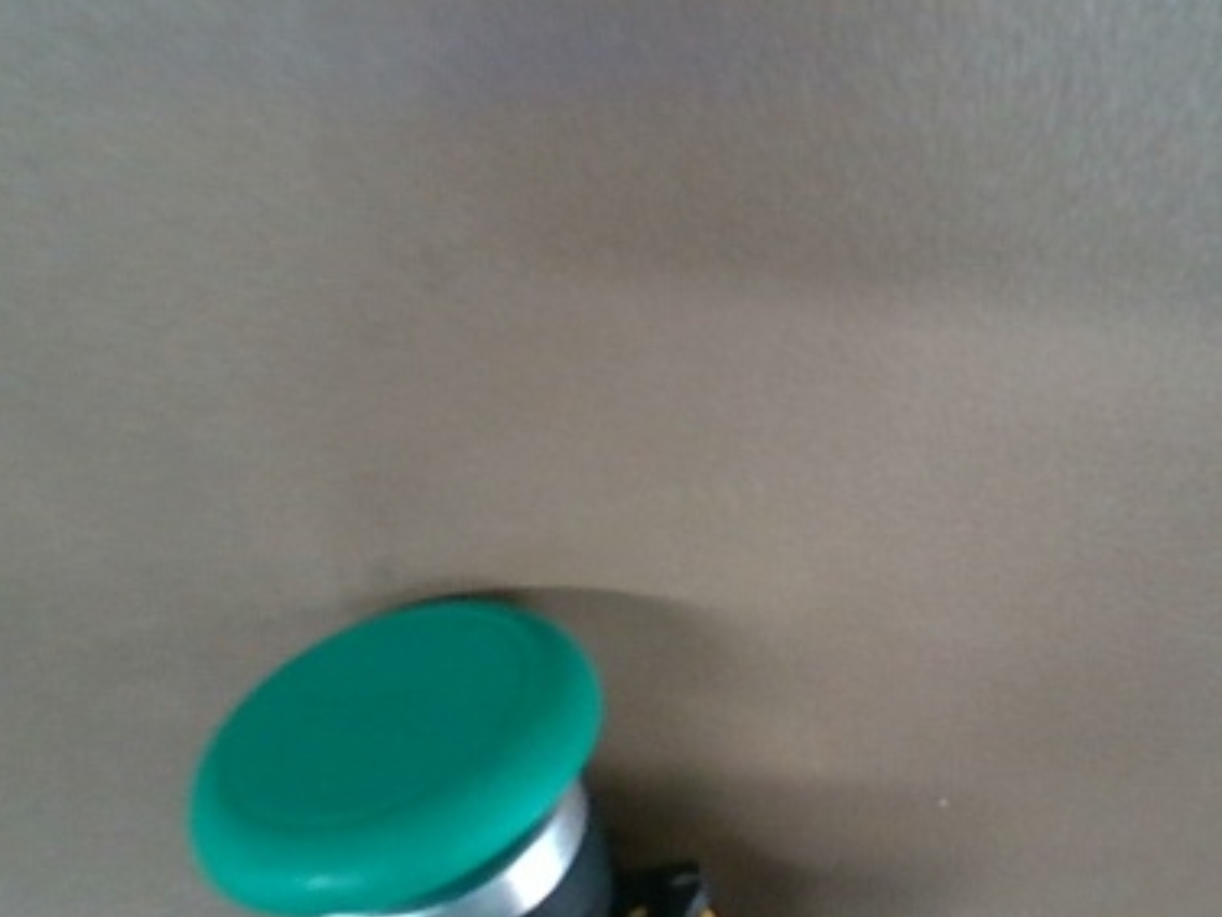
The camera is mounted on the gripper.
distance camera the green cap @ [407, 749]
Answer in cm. 11.1 centimeters
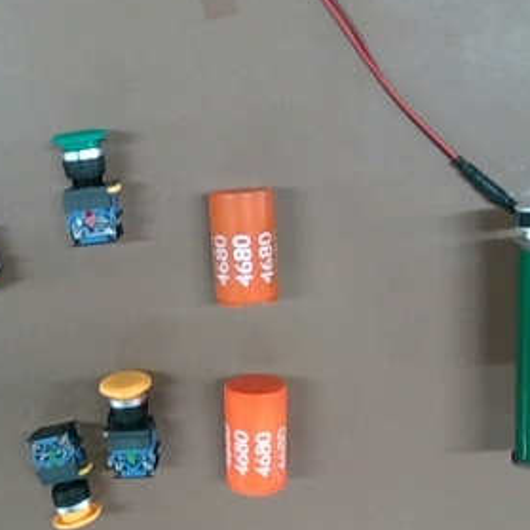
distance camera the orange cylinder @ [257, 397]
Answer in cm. 52.8 centimeters
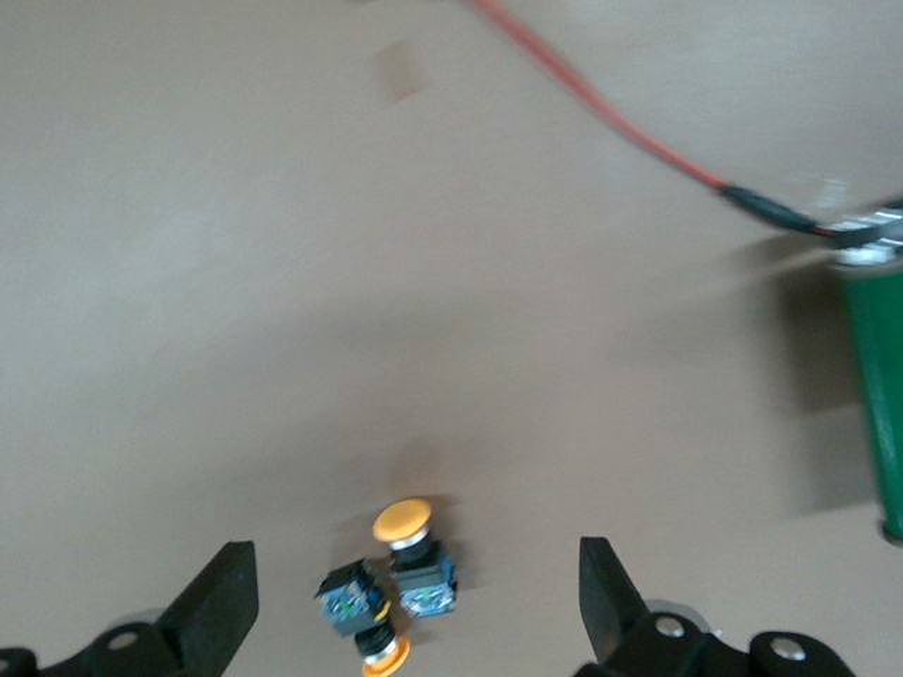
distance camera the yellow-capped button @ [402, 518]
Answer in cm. 37.0 centimeters
